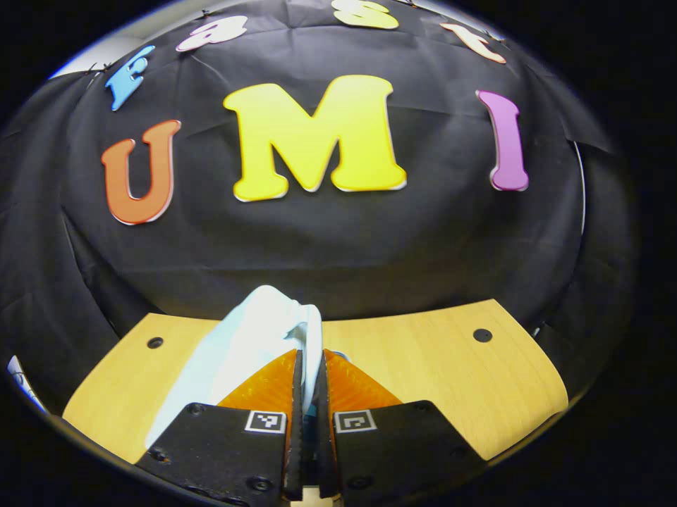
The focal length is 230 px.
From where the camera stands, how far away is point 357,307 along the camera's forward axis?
1.708ft

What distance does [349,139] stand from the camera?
35.1 cm

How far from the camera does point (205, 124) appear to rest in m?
0.323

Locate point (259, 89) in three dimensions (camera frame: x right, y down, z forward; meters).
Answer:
(-0.137, -0.359, 0.296)

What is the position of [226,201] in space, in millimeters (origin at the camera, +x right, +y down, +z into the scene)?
(-220, -119, 394)

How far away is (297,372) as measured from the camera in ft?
0.344

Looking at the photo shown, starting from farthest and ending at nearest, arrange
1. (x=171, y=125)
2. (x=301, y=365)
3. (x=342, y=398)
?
(x=171, y=125)
(x=301, y=365)
(x=342, y=398)

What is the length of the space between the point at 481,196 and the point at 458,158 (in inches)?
4.19

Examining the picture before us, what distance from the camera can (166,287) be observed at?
0.470m

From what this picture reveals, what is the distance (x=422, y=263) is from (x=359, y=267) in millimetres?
145

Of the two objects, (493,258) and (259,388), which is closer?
(259,388)

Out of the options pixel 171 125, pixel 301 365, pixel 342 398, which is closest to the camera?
pixel 342 398

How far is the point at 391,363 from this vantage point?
1.272ft

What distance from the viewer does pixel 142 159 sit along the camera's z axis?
331 millimetres

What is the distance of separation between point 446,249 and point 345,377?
0.435 metres

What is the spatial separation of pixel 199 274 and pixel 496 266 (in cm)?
75.9

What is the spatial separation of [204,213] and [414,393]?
1.897ft

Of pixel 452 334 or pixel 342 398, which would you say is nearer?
pixel 342 398

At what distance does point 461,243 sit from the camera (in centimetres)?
45.6

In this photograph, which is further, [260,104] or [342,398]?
[260,104]

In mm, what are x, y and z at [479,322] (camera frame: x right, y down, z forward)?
(365, 196, 464)

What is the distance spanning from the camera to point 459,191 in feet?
1.308

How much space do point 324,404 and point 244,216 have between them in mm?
409
